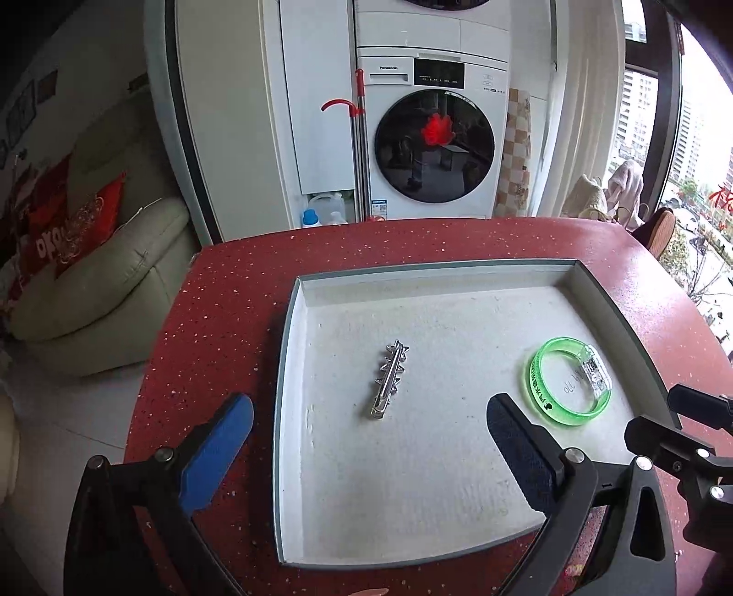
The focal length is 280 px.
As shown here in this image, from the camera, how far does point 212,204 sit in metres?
0.77

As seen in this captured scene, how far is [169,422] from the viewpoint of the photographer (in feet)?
0.58

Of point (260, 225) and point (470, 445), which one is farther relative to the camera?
point (260, 225)

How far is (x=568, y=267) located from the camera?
247mm

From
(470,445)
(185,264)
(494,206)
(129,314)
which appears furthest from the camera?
(494,206)

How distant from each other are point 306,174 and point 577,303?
1086mm

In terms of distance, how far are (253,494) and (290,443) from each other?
0.162 feet

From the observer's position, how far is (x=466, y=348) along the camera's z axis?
0.699 feet

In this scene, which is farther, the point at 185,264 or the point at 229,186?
the point at 185,264

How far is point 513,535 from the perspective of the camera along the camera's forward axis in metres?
0.12

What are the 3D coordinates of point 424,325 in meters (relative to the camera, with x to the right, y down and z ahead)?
(0.046, 0.010, 0.233)

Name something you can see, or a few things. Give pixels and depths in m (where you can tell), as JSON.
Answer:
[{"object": "mop", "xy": [360, 138], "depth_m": 0.762}, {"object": "washing machine", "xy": [435, 138], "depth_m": 0.927}, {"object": "shallow white tray", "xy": [293, 321], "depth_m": 0.207}, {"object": "silver hair clip", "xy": [388, 379], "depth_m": 0.191}, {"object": "red table", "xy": [220, 294], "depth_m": 0.282}, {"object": "green translucent bracelet", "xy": [568, 388]}]

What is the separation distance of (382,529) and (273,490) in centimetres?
6.7

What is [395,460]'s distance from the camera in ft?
0.52

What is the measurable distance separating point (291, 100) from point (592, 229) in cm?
103.2

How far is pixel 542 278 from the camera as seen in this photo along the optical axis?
0.25m

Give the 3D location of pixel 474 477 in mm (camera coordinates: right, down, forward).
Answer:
(65, 100, 145)

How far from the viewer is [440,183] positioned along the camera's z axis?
1072 millimetres
